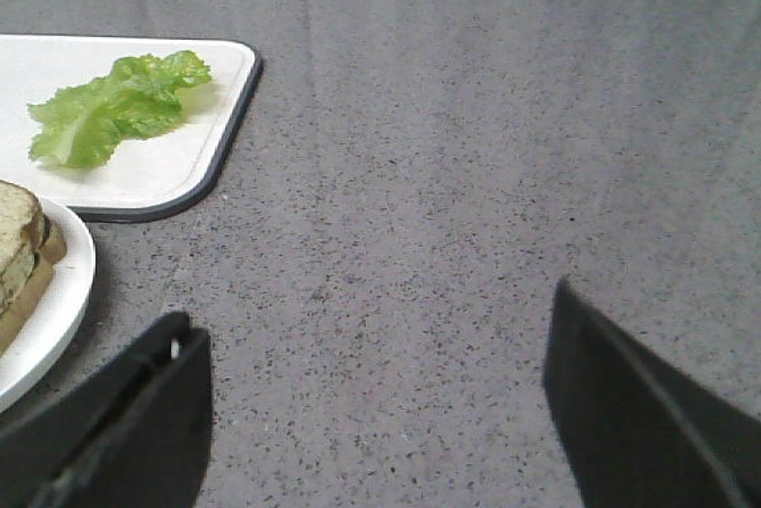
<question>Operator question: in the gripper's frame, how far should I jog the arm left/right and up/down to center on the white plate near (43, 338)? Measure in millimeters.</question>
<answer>Move the gripper 165 millimeters left and 123 millimeters down.</answer>
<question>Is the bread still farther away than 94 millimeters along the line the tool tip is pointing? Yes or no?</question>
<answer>Yes.</answer>
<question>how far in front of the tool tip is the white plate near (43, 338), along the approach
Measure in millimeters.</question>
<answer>Approx. 182 millimeters.</answer>
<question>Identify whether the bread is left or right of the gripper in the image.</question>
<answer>Hmm, left.</answer>
